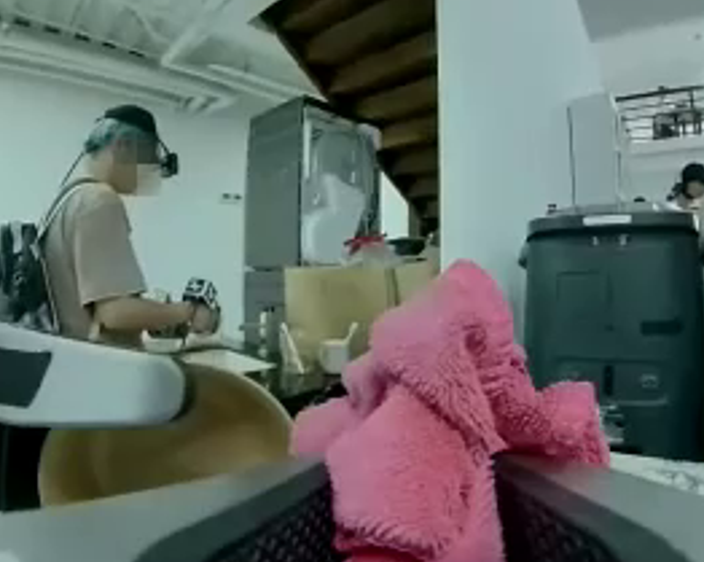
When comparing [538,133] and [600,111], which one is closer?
[538,133]

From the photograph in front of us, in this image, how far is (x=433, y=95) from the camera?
7.638ft

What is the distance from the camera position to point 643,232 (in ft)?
3.01

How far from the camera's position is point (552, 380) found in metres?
1.11

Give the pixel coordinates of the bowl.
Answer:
[146,442]

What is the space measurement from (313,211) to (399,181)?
1.56m

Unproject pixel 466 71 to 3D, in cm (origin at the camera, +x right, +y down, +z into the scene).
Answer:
(36.9, -70.9, 120.5)

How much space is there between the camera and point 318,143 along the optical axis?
194.0cm

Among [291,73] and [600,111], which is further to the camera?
[291,73]

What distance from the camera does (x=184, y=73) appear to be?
3.00 meters

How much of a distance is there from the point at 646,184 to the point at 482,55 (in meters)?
4.60

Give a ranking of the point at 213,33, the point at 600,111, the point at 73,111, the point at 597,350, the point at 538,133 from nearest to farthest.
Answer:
the point at 597,350, the point at 538,133, the point at 600,111, the point at 213,33, the point at 73,111

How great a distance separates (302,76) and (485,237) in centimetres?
254.0

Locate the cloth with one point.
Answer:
[431,469]

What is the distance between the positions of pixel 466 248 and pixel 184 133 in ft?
9.94

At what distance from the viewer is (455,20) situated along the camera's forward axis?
1212 millimetres

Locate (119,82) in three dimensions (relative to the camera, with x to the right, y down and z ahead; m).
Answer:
(-1.939, -1.556, 2.905)

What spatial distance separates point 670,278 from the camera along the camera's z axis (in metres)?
0.88

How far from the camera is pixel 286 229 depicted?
1961mm
